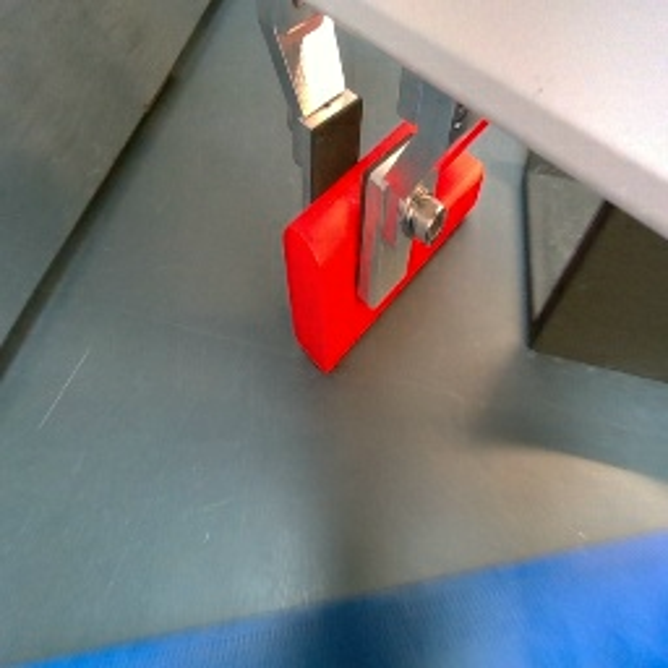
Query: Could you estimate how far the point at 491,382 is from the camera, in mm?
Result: 164 millimeters, roughly.
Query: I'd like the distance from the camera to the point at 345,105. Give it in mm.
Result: Close to 138 millimeters.
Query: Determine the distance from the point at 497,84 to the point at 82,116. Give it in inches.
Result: The distance is about 8.1 inches.
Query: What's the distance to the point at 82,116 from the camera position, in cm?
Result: Somewhere near 19.8 centimeters.
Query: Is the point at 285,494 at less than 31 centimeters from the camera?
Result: Yep
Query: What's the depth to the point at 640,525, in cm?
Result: Around 14.1 centimeters.
